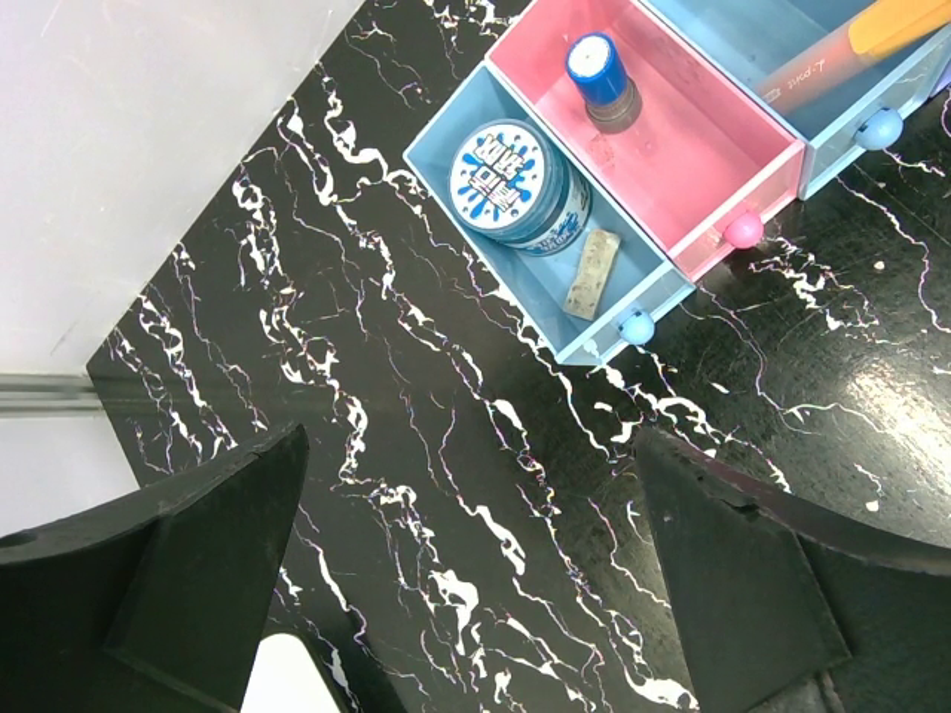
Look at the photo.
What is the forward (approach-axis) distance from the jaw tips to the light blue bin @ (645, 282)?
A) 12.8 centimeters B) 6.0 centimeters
A)
